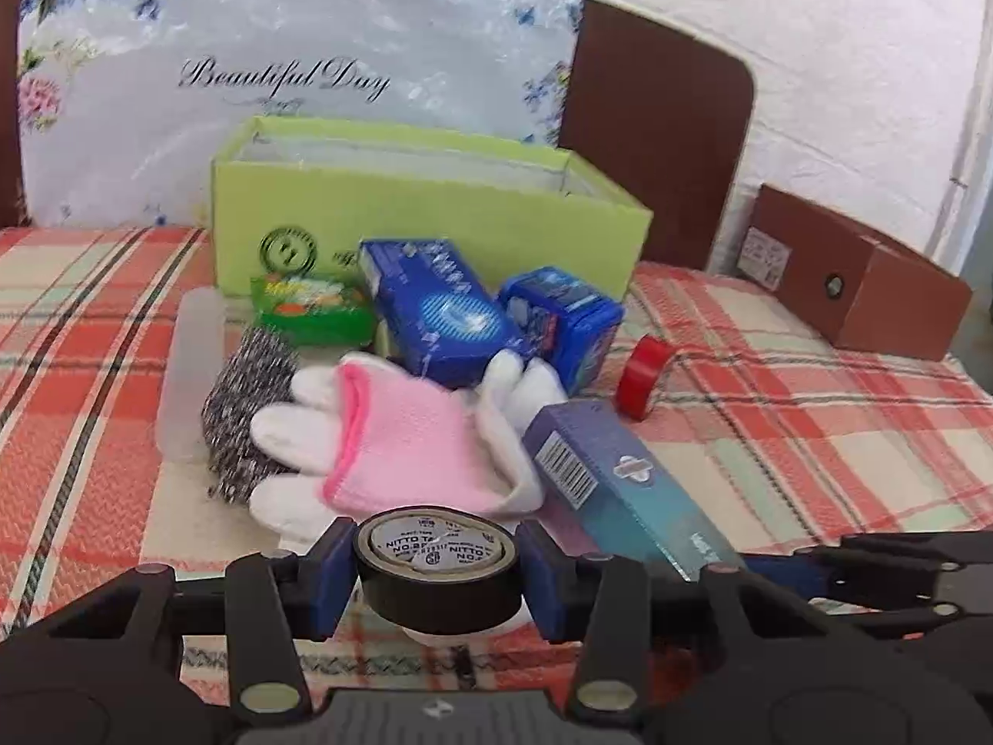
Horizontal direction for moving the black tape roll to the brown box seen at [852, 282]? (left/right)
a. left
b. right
b
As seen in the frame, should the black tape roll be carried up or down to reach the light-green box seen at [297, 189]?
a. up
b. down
a
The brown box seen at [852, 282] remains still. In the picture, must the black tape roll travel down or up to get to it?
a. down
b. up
b
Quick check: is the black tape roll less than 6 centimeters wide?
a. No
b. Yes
b
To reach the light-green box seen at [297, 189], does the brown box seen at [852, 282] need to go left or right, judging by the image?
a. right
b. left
b
